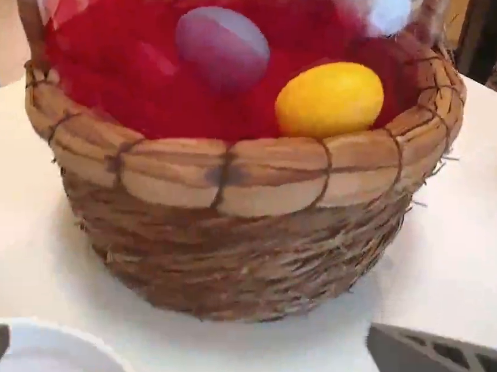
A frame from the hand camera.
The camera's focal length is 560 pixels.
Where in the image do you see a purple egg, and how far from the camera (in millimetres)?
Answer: [222, 48], 270 millimetres
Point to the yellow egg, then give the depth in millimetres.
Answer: [328, 97], 254 millimetres
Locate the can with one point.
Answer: I can't spot any can.
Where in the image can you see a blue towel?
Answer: I'd need a view that shows the blue towel, and this one doesn't.
